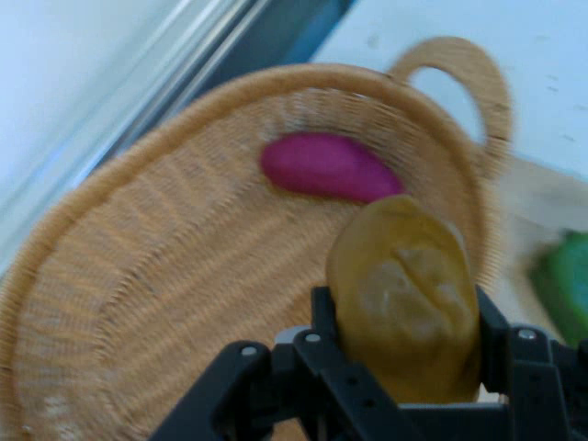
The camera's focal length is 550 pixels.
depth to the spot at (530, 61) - 45 cm.
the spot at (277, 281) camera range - 42 cm.
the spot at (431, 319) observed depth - 15 cm.
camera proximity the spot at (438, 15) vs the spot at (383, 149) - The spot at (383, 149).
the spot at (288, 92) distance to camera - 42 cm.
